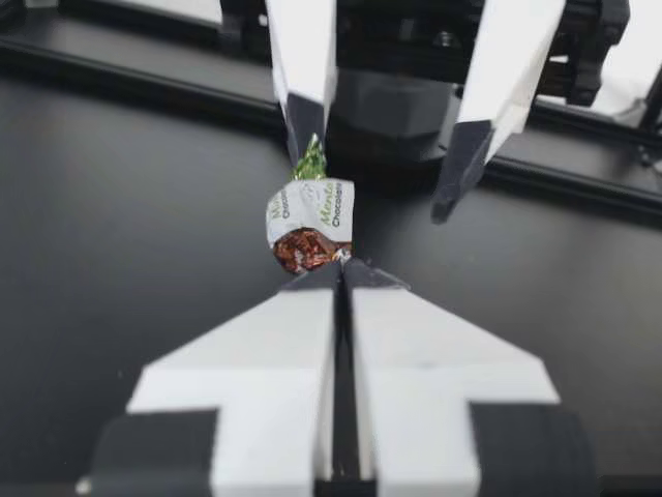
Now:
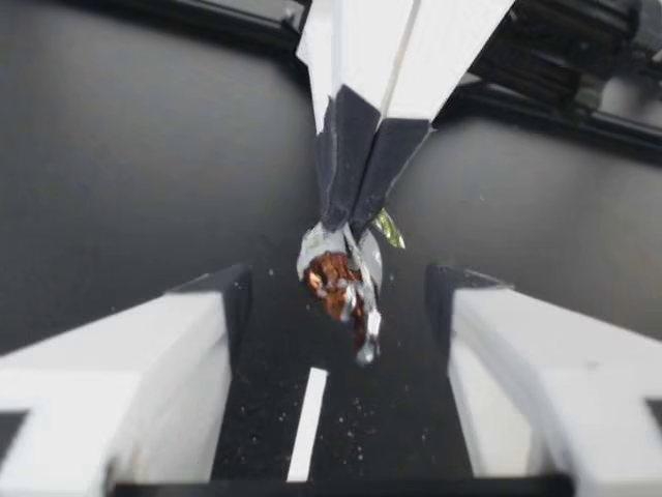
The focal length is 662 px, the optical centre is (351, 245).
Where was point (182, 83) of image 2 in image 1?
[185, 163]
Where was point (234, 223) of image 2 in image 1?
[235, 293]
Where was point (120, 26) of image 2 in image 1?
[126, 112]
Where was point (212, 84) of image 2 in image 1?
[213, 163]
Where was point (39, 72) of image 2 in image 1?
[49, 157]
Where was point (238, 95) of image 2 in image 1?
[238, 172]
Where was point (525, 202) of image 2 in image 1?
[519, 265]
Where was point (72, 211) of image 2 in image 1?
[79, 287]
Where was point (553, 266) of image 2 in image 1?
[549, 327]
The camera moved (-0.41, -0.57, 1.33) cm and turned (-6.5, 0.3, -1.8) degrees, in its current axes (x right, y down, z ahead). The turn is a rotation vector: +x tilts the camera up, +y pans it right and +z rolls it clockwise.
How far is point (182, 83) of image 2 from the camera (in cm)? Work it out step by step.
Same point in image 1: (185, 163)
Lens distortion: small
Corrected for the turn = (185, 163) rotated by (6.5, -0.3, 1.8) degrees = (182, 80)
Shift in y = 80 - 83 = -3 px, too small to triangulate
Depth ≈ 52.5 cm
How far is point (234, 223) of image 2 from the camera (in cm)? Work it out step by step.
Same point in image 1: (235, 293)
Lens distortion: small
Corrected for the turn = (235, 293) rotated by (6.5, -0.3, 1.8) degrees = (231, 214)
Shift in y = 214 - 223 = -9 px, too small to triangulate
Depth ≈ 42.6 cm
